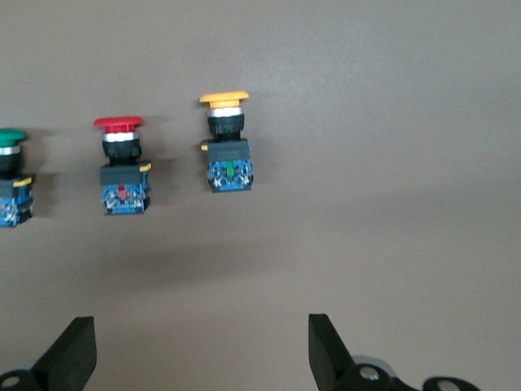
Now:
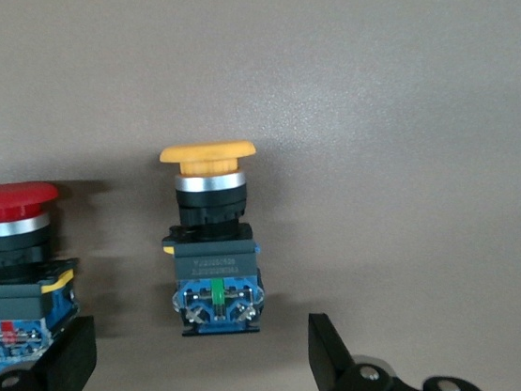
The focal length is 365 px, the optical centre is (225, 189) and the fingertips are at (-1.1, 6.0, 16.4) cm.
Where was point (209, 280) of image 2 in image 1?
[225, 162]
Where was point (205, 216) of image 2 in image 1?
[222, 129]
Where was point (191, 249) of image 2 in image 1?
[216, 146]
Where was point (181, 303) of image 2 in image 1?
[211, 175]
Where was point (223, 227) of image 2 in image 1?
[232, 135]
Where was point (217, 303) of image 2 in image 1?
[229, 175]
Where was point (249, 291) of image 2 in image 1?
[245, 168]
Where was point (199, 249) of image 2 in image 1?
[220, 146]
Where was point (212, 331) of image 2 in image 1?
[227, 189]
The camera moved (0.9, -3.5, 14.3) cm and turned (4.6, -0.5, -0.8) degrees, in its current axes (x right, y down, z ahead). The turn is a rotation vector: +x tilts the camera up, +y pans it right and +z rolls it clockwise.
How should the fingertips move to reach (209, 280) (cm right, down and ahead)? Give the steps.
Same point in image 1: (225, 162)
Lens distortion: small
Corrected for the turn = (225, 162) rotated by (-4.6, 0.5, 0.8) degrees = (228, 191)
Shift in y = 191 - 280 = -89 px
Pixels from centre = 191 - 189 = 2 px
Depth = (focal length * move down - pixels from centre * move ahead) / shift = (365 * (-3.5) - 2 * 14.3) / (-89) = (-1277.5 - 28.6) / (-89) = -1306.1 / (-89) = 14.7 cm
Right of the camera = (x - centre x) * depth / focal length = (209 - 225) * 14.7 / 365 = -0.6 cm
Down from the camera = (y - centre y) * depth / focal length = (280 - 189) * 14.7 / 365 = 3.7 cm
Offset = (right, down, depth) - fingertips = (-0.6, 3.7, 14.7) - (-1.1, 6.0, 16.4) = (0.5, -2.3, -1.7) cm
Would closing now pinch that exact spot? no
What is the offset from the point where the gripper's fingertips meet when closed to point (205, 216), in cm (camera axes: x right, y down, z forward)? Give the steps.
Same point in image 1: (222, 129)
Lens distortion: small
Corrected for the turn = (222, 129) rotated by (-4.6, 0.5, 0.8) degrees = (226, 159)
Shift in y = 159 - 216 = -57 px
Pixels from centre = 159 - 189 = -30 px
Depth = (focal length * move down - pixels from centre * move ahead) / shift = (365 * (-3.5) - (-30) * 14.3) / (-57) = (-1277.5 - (-429)) / (-57) = -848.5 / (-57) = 14.9 cm
Right of the camera = (x - centre x) * depth / focal length = (205 - 225) * 14.9 / 365 = -0.8 cm
Down from the camera = (y - centre y) * depth / focal length = (216 - 189) * 14.9 / 365 = 1.1 cm
Offset = (right, down, depth) - fingertips = (-0.8, 1.1, 14.9) - (-1.1, 6.0, 16.4) = (0.3, -4.9, -1.5) cm
Would closing now pinch that exact spot? no
